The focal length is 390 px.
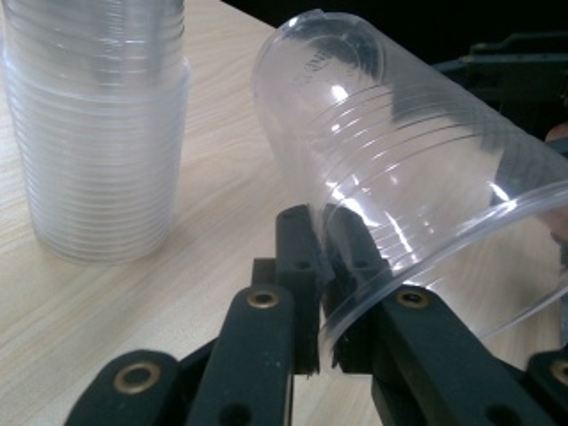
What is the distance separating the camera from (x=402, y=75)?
108 mm

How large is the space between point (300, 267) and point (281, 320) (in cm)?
1.7

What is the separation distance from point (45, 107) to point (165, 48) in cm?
4.8

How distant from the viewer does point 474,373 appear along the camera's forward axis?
54 mm

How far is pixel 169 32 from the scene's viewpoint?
141 mm

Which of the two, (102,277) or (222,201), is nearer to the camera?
(102,277)

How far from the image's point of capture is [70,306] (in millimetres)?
172

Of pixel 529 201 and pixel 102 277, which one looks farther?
pixel 102 277

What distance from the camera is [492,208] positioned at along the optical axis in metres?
0.072

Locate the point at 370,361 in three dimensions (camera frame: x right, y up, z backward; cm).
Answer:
(1.8, -3.1, -8.1)

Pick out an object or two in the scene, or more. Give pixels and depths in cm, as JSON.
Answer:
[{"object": "cup", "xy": [426, 187], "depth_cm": 8.2}]

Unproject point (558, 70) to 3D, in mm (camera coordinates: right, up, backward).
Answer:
(127, 66, -179)

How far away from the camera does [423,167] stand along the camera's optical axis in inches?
3.30

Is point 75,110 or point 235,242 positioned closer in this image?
point 75,110

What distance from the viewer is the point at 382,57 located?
0.393 feet

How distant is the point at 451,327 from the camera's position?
0.212ft

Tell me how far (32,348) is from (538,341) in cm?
27.5

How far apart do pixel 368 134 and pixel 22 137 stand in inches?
5.41
